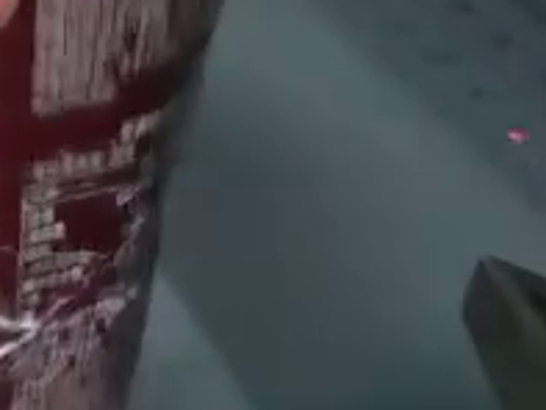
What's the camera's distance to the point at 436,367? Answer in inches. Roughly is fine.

13

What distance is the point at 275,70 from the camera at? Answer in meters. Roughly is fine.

0.45

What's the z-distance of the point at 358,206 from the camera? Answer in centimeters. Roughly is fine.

39

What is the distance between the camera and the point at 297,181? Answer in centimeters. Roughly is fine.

39

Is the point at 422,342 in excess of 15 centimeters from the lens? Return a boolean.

true

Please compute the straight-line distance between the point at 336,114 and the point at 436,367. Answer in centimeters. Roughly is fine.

14

